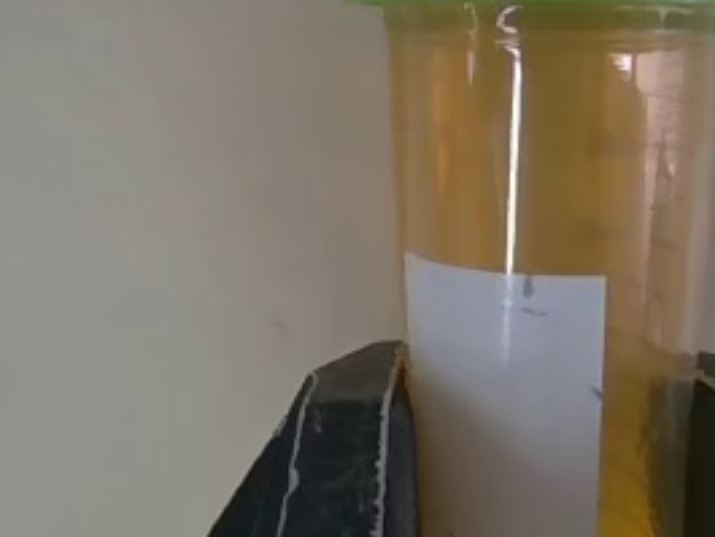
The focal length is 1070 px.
1. I need to know: is the yellow test tube located at (554, 346) over 15 centimetres from the camera? Return JSON.
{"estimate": false}
2. Which is the far one, the spot at pixel (643, 530) or the spot at pixel (63, 36)? Return JSON.
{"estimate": "spot at pixel (63, 36)"}
3. Can you tell if the white label located at (508, 535) is closer to the camera than the spot at pixel (55, 125)? Return JSON.
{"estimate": true}
4. camera to the spot at pixel (570, 427) distance pls
(in cm) Return JSON.
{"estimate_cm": 8.0}
5. What distance is the spot at pixel (705, 39) from the camera at (cm)? Return JSON.
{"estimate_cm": 8.0}
